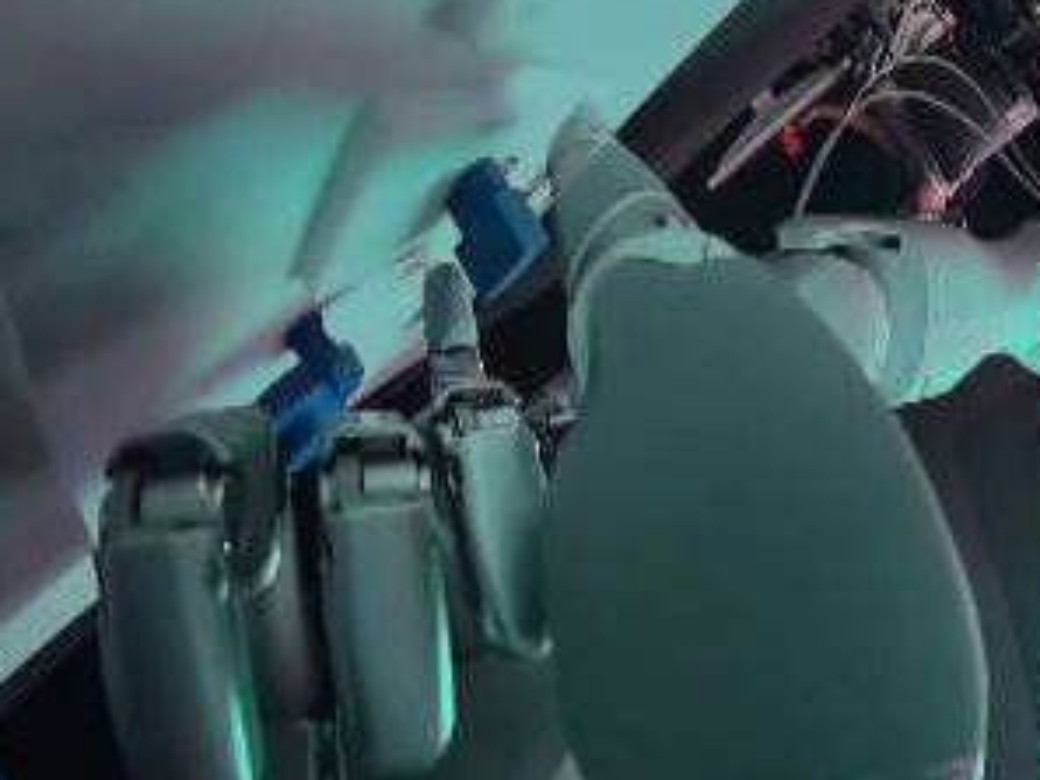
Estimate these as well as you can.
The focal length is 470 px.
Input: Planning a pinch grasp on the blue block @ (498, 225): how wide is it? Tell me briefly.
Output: It measures about 2.3 centimeters.
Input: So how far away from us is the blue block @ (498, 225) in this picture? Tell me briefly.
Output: Somewhere near 12.2 centimeters.
